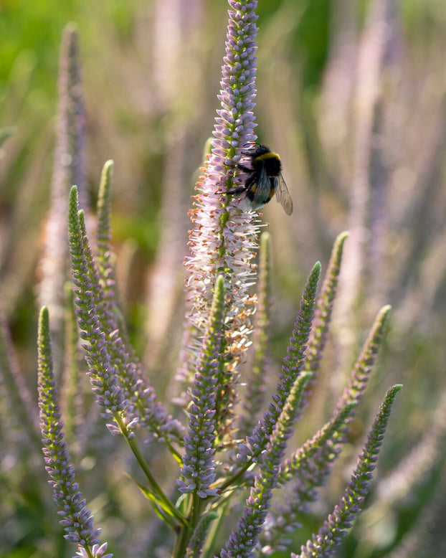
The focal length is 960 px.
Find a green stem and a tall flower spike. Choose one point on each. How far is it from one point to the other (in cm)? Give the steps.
Green stem: at (149, 476), depth ≈ 26.2 cm
Tall flower spike: at (62, 181), depth ≈ 37.9 cm
Difference across the image ≈ 10.2 cm
Depth difference = 37.9 - 26.2 = 11.7 cm
Total distance = √(difference across the image² + depth difference²) = √(10.2² + 11.7²) = 15.5 cm
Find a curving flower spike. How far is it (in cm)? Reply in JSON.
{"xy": [59, 448], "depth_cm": 24.5}
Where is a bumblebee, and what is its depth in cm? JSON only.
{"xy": [263, 181], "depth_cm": 27.3}
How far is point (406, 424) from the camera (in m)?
0.510
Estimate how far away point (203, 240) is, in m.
0.263
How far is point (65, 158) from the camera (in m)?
0.375
